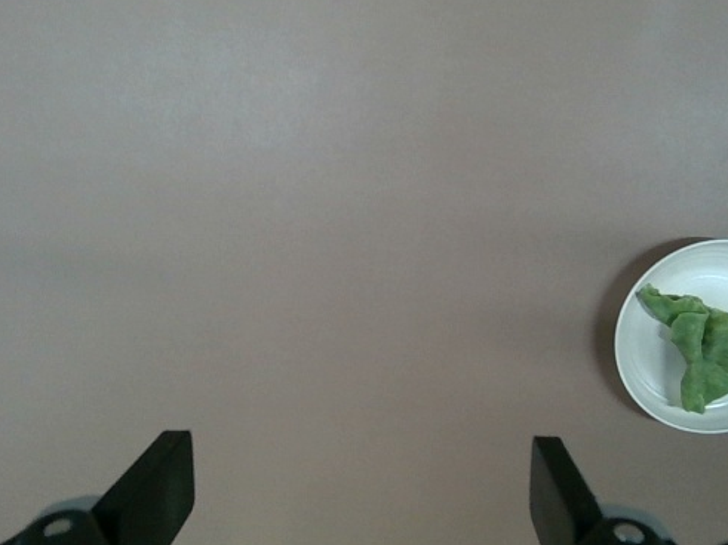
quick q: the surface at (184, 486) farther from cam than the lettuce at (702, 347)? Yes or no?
No.

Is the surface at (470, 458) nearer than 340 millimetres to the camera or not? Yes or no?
No.

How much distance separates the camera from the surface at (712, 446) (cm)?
59.2 centimetres.

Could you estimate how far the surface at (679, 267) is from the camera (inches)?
21.6 inches.

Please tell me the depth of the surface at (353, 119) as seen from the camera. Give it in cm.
56.3 centimetres.

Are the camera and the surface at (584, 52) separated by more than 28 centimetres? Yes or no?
Yes.

